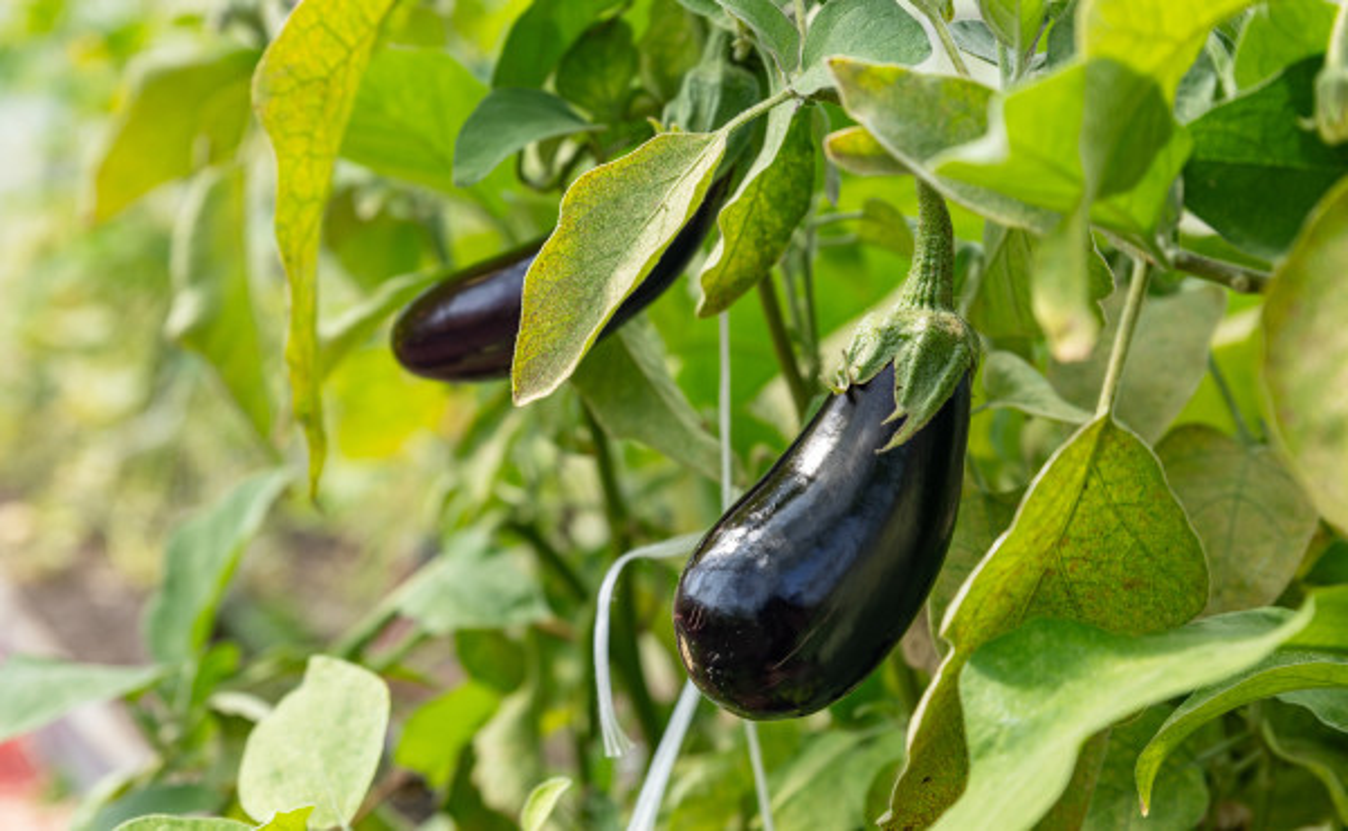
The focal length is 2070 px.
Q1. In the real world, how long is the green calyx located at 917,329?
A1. around 9.3cm

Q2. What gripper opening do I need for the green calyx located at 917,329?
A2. around 4.2cm

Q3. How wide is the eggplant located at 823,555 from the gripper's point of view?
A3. around 7.4cm

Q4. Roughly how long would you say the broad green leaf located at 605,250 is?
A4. around 11.6cm

